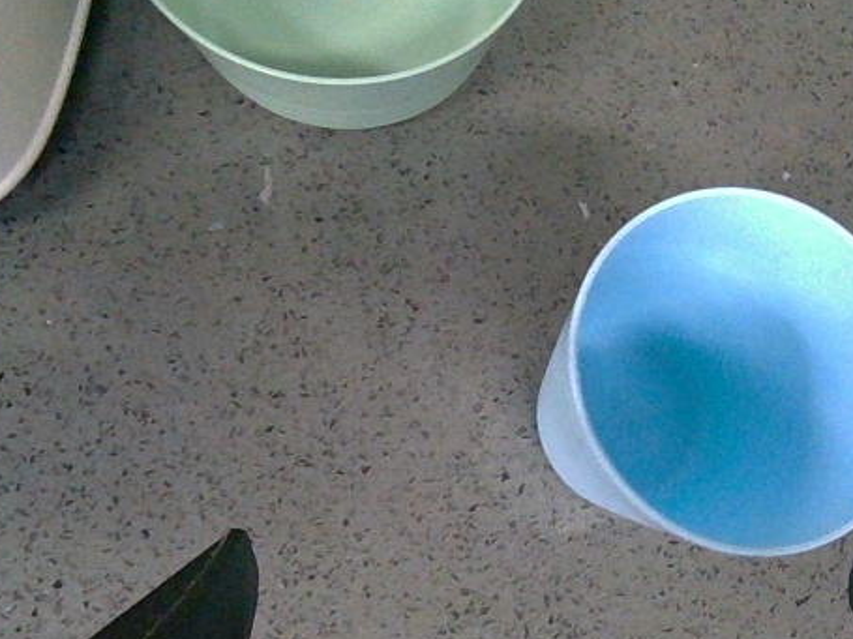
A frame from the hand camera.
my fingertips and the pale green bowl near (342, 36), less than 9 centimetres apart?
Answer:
nope
